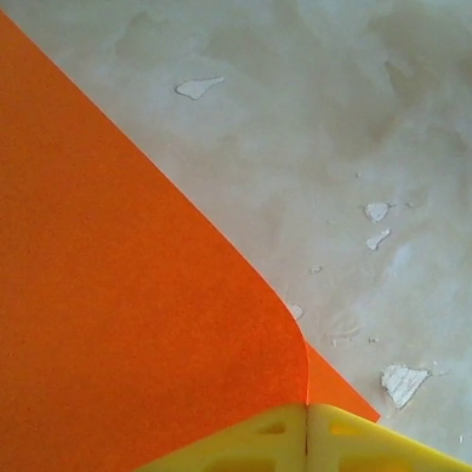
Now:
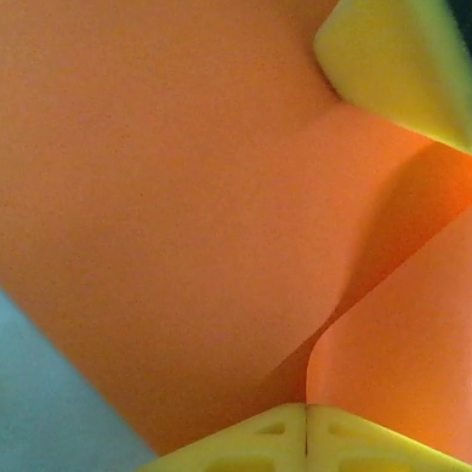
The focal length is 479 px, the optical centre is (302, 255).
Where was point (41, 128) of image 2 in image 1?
out of view
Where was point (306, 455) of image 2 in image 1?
on the gripper
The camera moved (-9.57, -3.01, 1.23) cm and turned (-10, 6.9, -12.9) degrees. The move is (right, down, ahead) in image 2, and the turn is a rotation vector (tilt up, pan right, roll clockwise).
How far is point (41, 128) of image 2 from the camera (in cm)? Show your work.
Match in image 1: out of view, so can't triangulate
Depth ≈ 7.6 cm
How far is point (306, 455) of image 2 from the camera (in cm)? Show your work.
Match in image 1: it moves with the camera, so can't triangulate
Depth ≈ 7.1 cm
